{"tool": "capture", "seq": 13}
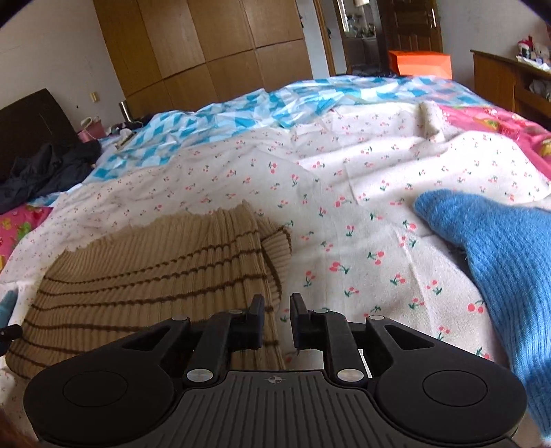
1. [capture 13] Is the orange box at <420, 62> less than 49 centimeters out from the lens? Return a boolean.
False
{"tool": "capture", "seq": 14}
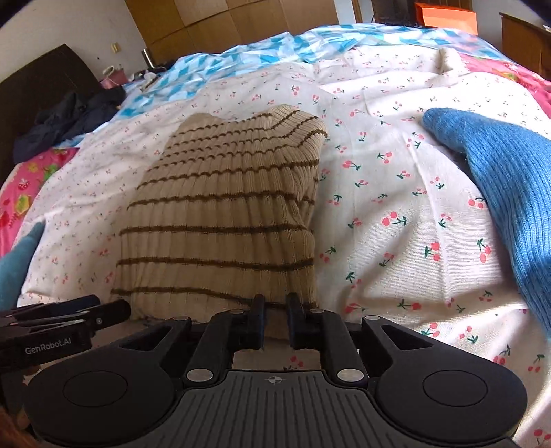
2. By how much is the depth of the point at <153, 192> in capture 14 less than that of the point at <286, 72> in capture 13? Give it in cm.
164.5 centimeters
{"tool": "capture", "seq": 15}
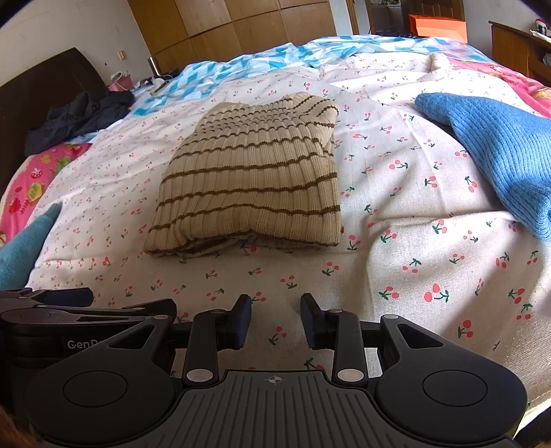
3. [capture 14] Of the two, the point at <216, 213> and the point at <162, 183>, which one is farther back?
The point at <162, 183>
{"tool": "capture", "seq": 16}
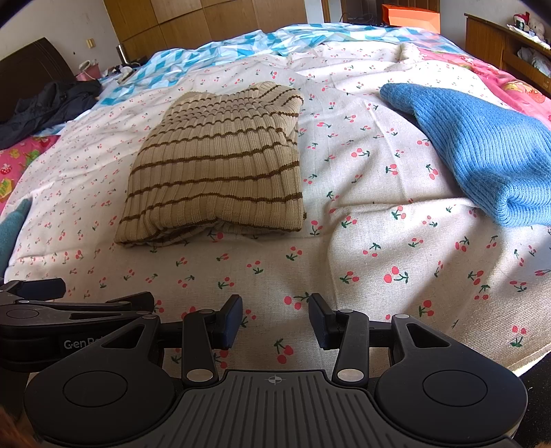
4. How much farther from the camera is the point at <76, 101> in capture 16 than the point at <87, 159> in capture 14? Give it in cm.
12.3 centimeters
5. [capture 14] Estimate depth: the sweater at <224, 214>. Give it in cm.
About 18.8 centimeters
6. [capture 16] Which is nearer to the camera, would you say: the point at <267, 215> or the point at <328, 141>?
The point at <267, 215>
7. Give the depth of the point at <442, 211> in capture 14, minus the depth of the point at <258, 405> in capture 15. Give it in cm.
12.2 centimeters
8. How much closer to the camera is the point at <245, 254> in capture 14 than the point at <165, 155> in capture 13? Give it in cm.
45.7 centimeters
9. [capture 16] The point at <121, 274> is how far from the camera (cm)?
About 21.8 centimeters
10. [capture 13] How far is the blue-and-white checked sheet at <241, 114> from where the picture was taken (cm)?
About 67.3 centimeters
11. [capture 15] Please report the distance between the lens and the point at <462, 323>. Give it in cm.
About 13.1 centimeters
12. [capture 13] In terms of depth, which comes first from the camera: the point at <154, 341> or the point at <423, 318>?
The point at <154, 341>
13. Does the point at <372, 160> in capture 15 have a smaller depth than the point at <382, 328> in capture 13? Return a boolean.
False
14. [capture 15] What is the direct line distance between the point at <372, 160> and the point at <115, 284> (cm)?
About 30.1 centimeters
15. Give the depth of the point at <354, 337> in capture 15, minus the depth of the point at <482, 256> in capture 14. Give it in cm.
-6.6 centimeters
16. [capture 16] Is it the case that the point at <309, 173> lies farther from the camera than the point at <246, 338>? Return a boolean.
True
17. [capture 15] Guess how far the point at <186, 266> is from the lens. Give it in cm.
About 23.1 centimeters
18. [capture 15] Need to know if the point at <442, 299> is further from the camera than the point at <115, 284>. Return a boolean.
False
